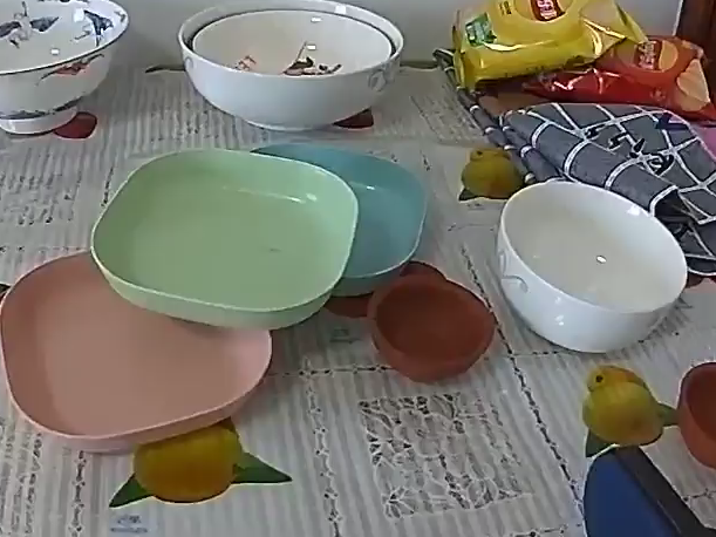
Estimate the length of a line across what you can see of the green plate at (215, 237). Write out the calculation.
Actual span ≈ 14.5 cm
Opposite edges: (99, 218), (348, 257)
Span in the image = √((348 − 99)² + (257 − 218)²) = 252 px
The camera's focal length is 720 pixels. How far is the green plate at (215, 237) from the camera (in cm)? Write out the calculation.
Depth = focal length × actual span ÷ span in the image = 720 × 14.5 ÷ 252 = 41.4 cm
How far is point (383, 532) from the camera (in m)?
0.320
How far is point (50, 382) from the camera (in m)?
0.380
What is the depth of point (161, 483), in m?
0.339
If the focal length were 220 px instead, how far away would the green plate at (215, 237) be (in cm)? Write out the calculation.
Depth = focal length × actual span ÷ span in the image = 220 × 14.5 ÷ 252 = 12.7 cm
